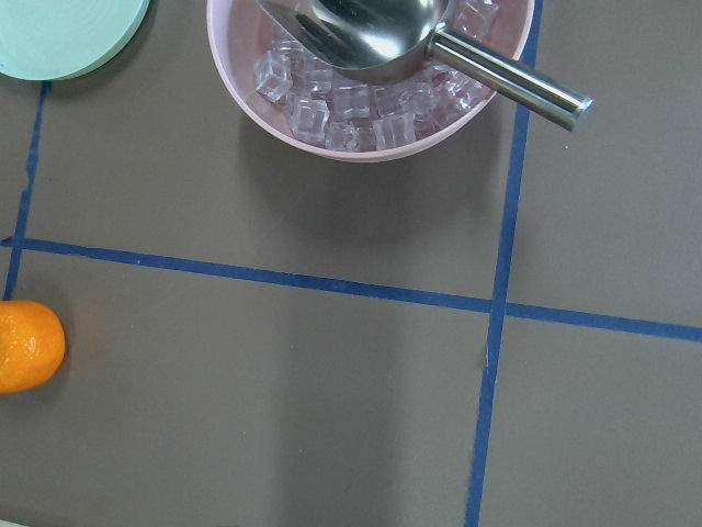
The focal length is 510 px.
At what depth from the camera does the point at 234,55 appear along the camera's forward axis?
342 millimetres

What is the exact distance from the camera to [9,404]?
1.394ft

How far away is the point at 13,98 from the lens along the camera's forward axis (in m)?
0.445

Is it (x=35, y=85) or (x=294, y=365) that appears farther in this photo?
(x=35, y=85)

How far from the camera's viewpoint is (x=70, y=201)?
0.430 m

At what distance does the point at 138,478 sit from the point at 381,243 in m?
0.269

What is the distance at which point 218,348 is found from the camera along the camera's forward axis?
404mm

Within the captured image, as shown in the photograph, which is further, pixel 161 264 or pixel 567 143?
pixel 161 264

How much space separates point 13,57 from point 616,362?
0.552m

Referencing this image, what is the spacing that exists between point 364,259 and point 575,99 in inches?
7.43

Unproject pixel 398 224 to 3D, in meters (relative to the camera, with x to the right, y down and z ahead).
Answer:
(0.036, -0.029, 0.391)

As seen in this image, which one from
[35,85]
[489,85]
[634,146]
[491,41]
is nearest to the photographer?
[489,85]

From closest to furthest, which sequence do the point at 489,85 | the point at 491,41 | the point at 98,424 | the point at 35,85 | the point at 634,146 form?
the point at 489,85, the point at 491,41, the point at 634,146, the point at 98,424, the point at 35,85

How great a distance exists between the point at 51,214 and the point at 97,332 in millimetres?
109

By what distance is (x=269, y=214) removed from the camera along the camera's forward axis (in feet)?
1.331

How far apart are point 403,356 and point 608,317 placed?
150mm

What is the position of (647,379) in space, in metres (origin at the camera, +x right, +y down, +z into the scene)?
(0.210, 0.083, 0.359)

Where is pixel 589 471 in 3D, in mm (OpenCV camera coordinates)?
(169, 149, 360)

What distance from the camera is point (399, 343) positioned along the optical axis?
384mm

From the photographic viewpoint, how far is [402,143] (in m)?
0.338

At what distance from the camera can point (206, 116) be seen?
0.419 meters

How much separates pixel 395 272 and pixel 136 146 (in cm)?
24.2
